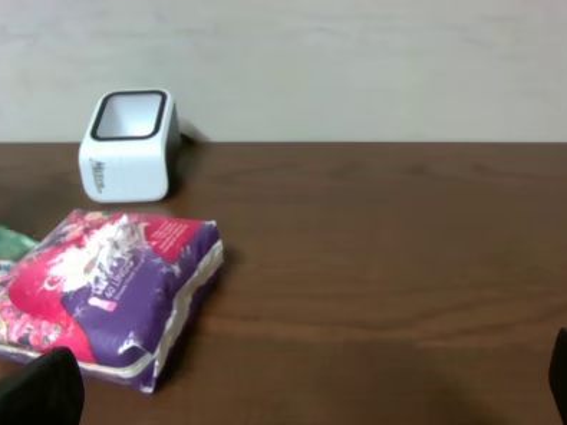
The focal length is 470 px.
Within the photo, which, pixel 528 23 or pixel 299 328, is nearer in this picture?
pixel 299 328

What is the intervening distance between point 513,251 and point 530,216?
0.221 ft

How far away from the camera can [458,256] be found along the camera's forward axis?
0.391m

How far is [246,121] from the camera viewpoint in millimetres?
596

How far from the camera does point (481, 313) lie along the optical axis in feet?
1.089

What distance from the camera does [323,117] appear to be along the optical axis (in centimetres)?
58.0

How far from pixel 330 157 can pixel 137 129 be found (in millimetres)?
224

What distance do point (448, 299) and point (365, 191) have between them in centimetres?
17.5

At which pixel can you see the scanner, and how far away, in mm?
[129,144], 460 mm

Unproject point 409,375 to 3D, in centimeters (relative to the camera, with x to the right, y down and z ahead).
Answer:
(8.0, 10.3, 29.0)

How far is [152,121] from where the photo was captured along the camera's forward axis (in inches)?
19.28

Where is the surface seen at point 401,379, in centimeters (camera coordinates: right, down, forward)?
(7.4, 10.5, 28.8)

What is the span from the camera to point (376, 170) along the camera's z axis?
21.04 inches

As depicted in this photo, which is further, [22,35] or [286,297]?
[22,35]

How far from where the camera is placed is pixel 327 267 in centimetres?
38.6

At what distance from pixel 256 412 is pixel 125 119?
0.341 metres

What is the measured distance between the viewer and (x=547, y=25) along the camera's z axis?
0.495 metres

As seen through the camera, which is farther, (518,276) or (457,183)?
(457,183)
